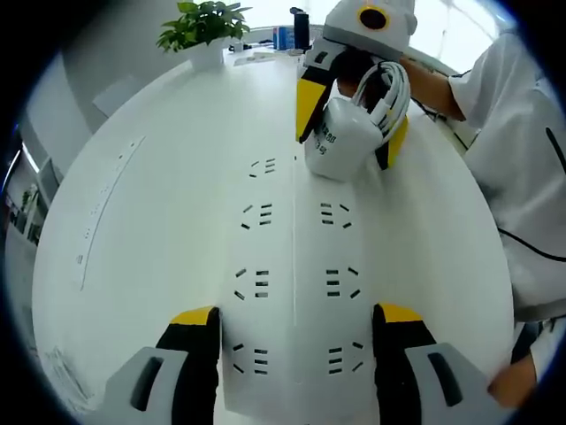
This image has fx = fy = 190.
Given the spot at (x=221, y=227) and the white charger at (x=340, y=145), the farther one from the lens is the spot at (x=221, y=227).
In this image, the depth of the white power strip at (x=294, y=292) is roughly 93 millimeters.
From the lens, the spot at (x=373, y=228) is about 148 millimeters away.
The spot at (x=215, y=314) lies at a distance from the white charger at (x=340, y=145) of about 124 millimeters.
As for the white desk at (x=159, y=221) and the spot at (x=329, y=311), the farther away is the white desk at (x=159, y=221).
Given the spot at (x=279, y=147) and the spot at (x=200, y=239), the farther one from the lens is the spot at (x=279, y=147).
The white desk at (x=159, y=221) and the white power strip at (x=294, y=292) sit about 155 millimeters from each other.
